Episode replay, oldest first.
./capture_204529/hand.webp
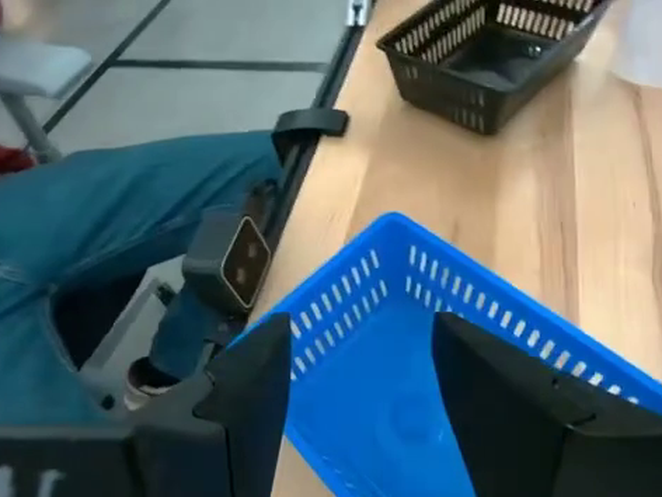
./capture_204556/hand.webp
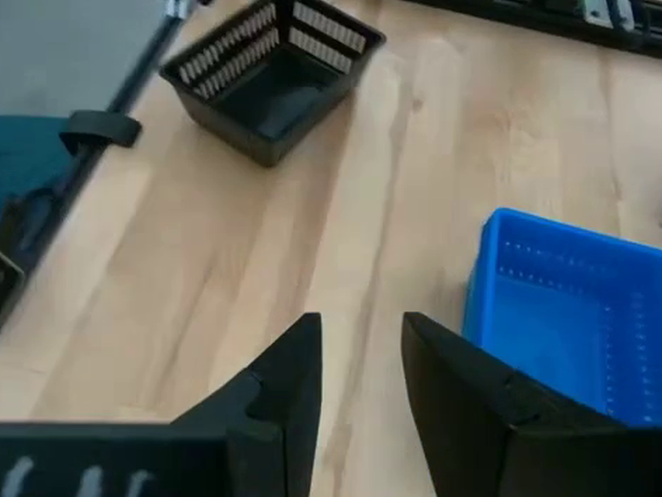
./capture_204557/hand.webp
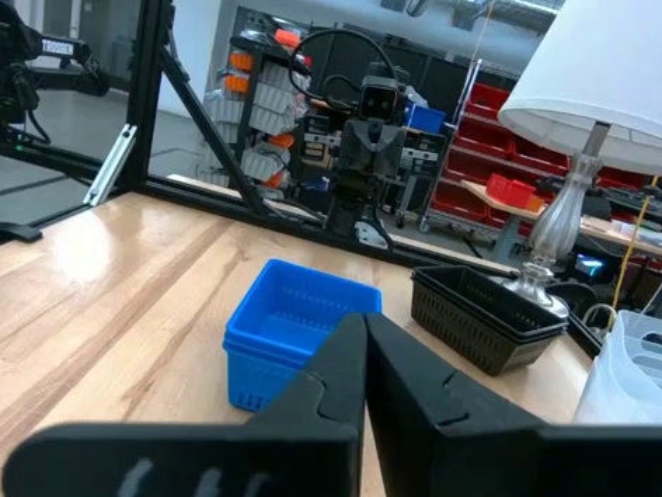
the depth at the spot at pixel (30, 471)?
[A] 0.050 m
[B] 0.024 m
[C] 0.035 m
C
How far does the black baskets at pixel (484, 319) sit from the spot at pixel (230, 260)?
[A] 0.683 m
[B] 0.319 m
B
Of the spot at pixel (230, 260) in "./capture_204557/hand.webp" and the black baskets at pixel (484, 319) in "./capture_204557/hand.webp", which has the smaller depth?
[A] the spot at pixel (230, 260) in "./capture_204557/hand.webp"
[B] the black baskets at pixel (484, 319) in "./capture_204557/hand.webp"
B
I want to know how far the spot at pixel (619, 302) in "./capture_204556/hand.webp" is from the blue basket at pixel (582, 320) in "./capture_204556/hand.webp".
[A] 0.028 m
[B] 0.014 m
A
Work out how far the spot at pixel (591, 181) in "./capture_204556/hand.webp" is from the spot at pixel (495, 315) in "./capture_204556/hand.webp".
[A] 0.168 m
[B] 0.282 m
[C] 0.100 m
A
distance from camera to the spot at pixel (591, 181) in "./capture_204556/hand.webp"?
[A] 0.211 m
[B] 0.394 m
B
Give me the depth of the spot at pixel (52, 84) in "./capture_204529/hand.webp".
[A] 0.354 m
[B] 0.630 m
B
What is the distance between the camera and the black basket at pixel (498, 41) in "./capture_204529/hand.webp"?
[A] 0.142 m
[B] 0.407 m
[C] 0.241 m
B
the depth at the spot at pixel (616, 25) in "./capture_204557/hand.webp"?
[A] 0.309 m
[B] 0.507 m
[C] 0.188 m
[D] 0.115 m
B
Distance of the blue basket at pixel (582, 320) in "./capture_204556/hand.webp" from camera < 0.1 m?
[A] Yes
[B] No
B
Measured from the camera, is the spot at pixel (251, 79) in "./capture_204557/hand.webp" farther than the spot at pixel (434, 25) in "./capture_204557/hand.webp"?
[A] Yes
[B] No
B
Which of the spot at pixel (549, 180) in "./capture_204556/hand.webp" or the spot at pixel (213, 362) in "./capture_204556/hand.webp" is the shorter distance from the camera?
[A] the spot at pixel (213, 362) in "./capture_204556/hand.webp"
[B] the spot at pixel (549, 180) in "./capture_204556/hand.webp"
A
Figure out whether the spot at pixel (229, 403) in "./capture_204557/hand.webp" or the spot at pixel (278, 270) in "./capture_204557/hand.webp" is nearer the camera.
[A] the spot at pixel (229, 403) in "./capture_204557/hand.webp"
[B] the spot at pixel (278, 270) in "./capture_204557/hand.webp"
A
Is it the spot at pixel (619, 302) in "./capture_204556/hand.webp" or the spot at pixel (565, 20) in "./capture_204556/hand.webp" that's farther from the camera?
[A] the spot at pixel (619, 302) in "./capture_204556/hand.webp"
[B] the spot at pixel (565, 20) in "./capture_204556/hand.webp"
B
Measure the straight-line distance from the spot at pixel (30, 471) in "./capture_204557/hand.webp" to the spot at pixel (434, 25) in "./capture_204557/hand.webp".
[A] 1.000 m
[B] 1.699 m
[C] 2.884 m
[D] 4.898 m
D
